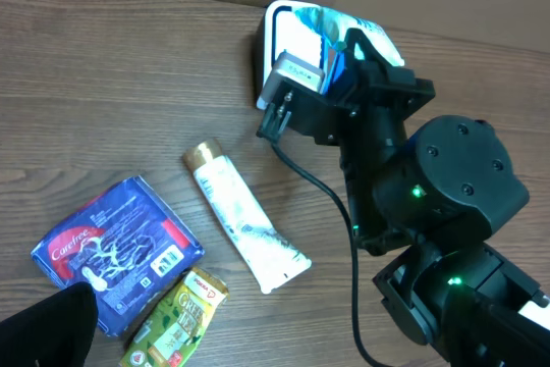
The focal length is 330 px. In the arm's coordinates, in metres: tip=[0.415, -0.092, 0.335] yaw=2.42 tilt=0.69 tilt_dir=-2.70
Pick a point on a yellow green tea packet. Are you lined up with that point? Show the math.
Yellow green tea packet: at (168, 336)
Going straight down, the gripper lands at: (182, 255)
Gap right in the image ≈ -0.009 m
Gap up in the image ≈ -0.088 m
Image right, in the arm's axes = (cos(yaw), sin(yaw)) = (cos(2.42), sin(2.42)) = (-0.751, 0.661)
Image up, in the arm's axes = (-sin(yaw), cos(yaw)) = (-0.661, -0.751)
Move = gap right × image right + gap up × image up = -0.009 × (-0.751, 0.661) + (-0.088) × (-0.661, -0.751) = (0.065, 0.060) m
New position = tip + move = (0.415, -0.092) + (0.065, 0.060) = (0.480, -0.032) m
Length of the move = √(0.065² + 0.060²) = 0.088 m
Lined up (within 0.02 m)? 0.088 ≥ 0.02, so no
